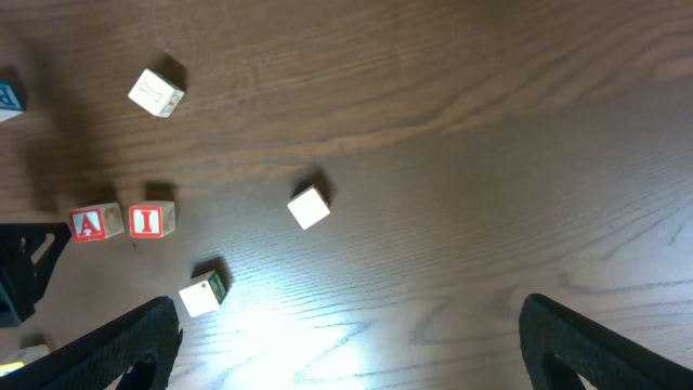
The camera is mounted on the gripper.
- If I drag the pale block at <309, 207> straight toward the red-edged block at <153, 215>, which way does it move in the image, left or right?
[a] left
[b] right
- [a] left
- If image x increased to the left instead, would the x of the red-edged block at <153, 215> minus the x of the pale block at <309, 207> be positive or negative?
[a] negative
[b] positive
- [b] positive
